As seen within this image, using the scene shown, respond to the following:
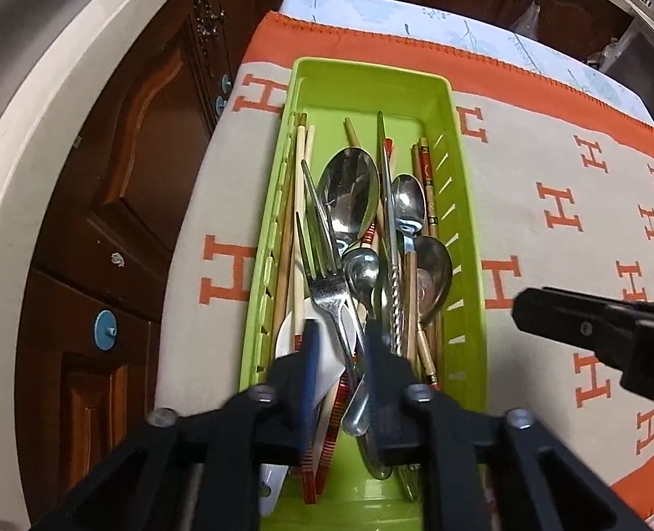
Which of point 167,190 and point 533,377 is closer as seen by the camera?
point 533,377

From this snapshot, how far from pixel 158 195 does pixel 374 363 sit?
35.1 centimetres

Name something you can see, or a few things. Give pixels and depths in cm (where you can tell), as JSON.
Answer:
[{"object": "cream cloth", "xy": [557, 168], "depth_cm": 25.4}, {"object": "white spoon handle", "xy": [289, 331], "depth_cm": 17.6}, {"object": "twisted metal rod", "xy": [393, 276], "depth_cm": 18.6}, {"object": "pale countertop", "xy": [27, 125]}, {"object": "large spoon", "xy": [352, 193], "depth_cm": 20.1}]

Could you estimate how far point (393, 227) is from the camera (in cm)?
19.6

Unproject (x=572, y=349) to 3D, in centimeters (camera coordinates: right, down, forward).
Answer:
(18.5, 6.9, 19.8)

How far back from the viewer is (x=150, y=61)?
0.267 meters

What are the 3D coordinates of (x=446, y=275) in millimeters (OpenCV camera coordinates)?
(70, 6, 188)

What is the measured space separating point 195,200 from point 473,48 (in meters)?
0.364

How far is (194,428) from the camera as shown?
74 mm

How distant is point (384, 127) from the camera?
24.7 centimetres

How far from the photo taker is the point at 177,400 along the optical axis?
17.1 centimetres

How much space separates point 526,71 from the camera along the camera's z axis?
11.95 inches

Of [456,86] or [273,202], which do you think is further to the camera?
[456,86]

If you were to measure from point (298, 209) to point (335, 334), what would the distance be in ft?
0.256

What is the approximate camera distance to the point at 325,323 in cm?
18.0

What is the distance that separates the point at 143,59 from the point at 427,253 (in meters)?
0.319

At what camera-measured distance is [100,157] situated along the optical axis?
0.732 ft

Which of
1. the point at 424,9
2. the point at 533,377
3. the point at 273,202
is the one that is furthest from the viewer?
the point at 424,9
